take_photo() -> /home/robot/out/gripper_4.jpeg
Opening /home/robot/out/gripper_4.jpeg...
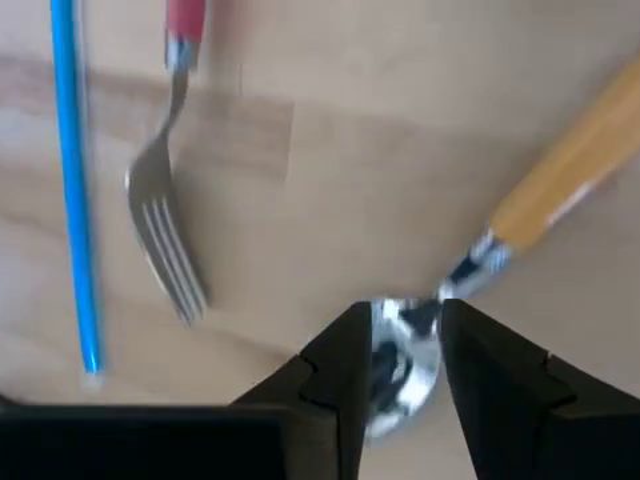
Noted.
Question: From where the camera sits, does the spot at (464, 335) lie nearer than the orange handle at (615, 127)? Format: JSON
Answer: {"answer": true}

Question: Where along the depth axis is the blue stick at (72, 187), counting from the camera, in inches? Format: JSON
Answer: {"answer_in": 7.5}

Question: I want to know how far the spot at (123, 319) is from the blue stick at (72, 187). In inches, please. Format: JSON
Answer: {"answer_in": 2.4}

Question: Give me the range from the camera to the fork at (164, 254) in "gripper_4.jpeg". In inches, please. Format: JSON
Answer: {"answer_in": 6.8}

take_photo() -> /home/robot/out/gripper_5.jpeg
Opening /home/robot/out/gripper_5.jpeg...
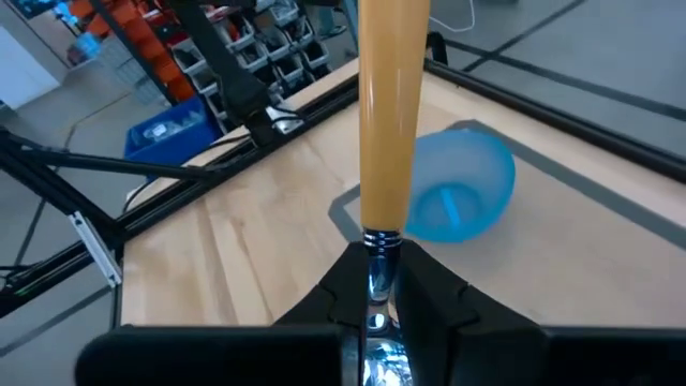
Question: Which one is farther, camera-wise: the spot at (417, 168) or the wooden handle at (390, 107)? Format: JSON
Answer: {"answer": "spot at (417, 168)"}

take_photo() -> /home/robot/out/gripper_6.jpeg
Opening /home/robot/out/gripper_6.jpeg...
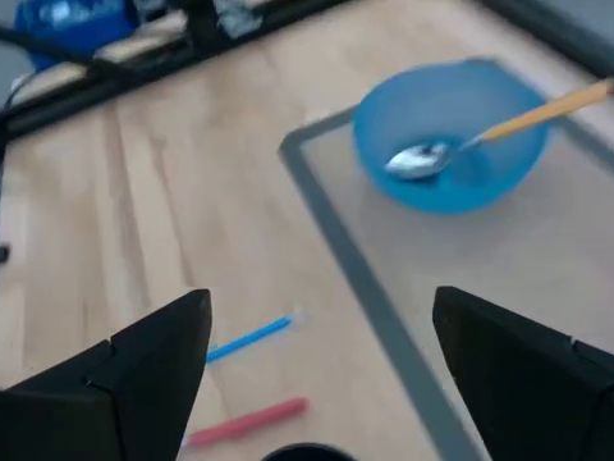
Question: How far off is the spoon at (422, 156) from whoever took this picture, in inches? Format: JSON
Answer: {"answer_in": 17.0}

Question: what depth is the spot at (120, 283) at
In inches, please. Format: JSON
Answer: {"answer_in": 16.8}

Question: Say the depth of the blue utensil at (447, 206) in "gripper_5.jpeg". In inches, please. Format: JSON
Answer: {"answer_in": 19.0}

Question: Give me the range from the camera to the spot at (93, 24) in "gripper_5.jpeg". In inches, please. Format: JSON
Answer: {"answer_in": 89.4}

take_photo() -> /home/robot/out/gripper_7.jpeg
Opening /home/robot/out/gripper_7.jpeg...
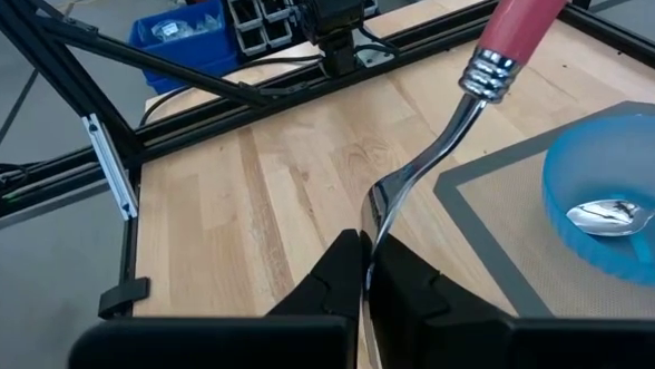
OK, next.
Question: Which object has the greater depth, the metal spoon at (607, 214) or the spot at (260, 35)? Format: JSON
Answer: {"answer": "spot at (260, 35)"}

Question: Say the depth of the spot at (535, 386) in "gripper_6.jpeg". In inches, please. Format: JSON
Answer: {"answer_in": 2.8}

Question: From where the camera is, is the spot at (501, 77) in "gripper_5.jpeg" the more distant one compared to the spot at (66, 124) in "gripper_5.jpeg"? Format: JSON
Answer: {"answer": false}

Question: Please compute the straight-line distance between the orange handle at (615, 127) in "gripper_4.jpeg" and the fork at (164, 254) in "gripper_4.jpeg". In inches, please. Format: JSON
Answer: {"answer_in": 6.2}

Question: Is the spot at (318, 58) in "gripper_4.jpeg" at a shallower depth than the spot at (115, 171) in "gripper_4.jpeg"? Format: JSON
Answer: {"answer": true}

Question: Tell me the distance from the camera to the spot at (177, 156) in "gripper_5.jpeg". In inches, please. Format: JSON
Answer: {"answer_in": 87.1}

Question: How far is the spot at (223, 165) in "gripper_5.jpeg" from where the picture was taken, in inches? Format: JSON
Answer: {"answer_in": 28.3}

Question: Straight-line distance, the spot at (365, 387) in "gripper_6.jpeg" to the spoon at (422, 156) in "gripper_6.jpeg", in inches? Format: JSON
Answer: {"answer_in": 9.3}

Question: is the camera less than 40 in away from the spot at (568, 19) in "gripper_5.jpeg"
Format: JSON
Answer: {"answer": false}

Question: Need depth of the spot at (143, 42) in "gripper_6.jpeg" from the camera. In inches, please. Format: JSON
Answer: {"answer_in": 27.6}

